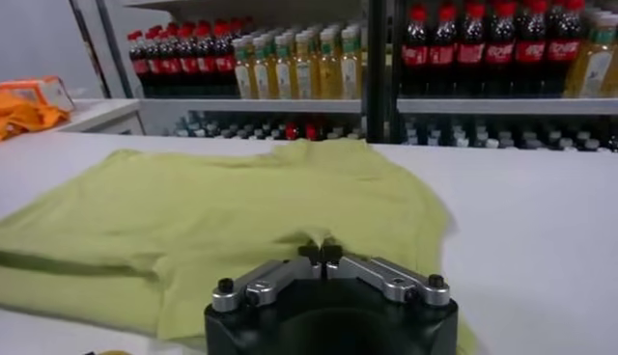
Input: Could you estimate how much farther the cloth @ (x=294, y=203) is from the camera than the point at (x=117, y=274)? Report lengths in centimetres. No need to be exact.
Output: 8cm
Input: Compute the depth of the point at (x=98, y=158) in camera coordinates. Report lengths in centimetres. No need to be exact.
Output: 55cm
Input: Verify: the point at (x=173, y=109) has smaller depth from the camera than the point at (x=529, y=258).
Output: nope
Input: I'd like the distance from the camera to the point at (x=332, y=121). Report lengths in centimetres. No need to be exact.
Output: 122cm
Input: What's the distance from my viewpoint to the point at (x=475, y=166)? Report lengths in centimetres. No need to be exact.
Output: 42cm
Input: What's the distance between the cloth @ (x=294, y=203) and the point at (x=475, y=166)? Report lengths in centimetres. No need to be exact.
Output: 24cm
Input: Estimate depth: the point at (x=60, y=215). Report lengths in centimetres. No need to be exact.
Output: 40cm
